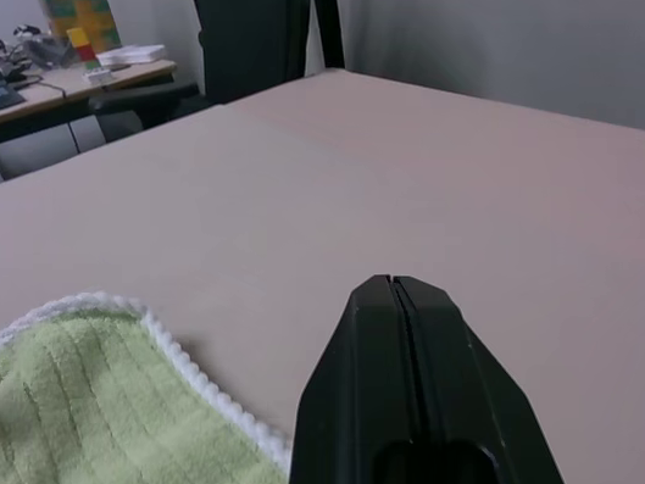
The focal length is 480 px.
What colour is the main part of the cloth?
The main part of the cloth is light green.
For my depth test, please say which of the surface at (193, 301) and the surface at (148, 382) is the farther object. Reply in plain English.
Of the surface at (193, 301) and the surface at (148, 382), the one farther from the camera is the surface at (193, 301).
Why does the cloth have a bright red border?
The cloth's border isn't red; it is a whitish edging.
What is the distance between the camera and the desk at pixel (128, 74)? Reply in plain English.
The depth of the desk at pixel (128, 74) is 1.18 metres.
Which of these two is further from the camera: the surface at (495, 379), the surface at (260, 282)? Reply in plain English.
Comparing the surface at (495, 379) with the surface at (260, 282), the object at greater depth is the surface at (260, 282).
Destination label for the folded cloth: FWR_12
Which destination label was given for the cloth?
FWR_12
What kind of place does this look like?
An office or workspace
